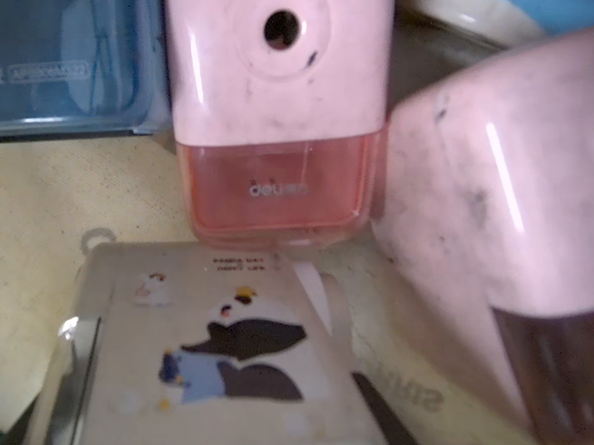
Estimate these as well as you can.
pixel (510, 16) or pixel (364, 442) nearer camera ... pixel (364, 442)
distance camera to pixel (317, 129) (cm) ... 10.0
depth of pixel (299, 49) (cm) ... 9.1
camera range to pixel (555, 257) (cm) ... 9.2
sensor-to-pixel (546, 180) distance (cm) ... 9.0
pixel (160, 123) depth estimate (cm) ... 9.0
